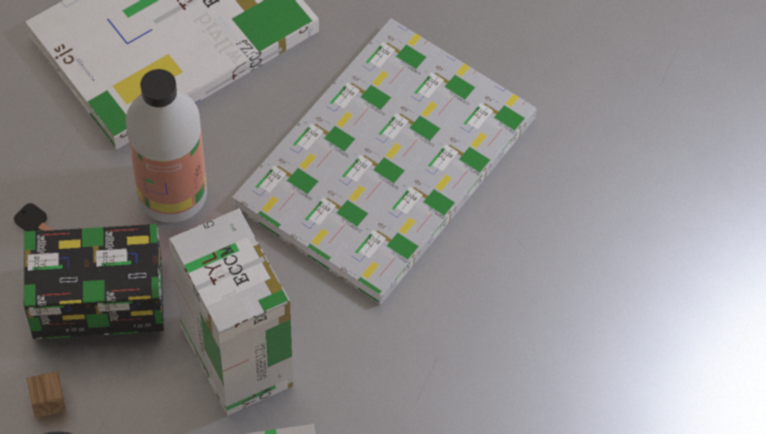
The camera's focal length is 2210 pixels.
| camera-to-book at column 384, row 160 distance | 6.5 ft |
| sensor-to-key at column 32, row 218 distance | 6.5 ft |
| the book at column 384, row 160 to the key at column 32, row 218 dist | 1.0 ft |
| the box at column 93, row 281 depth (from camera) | 6.1 ft |
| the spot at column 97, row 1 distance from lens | 6.8 ft |
